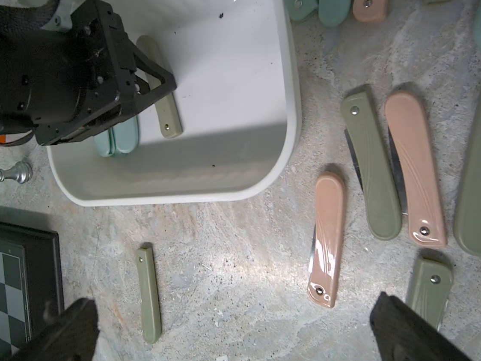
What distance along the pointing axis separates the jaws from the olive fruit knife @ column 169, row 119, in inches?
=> 7.7 in along the approach axis.
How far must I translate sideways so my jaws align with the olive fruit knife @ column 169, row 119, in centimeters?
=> Approximately 5.9 cm to the left.
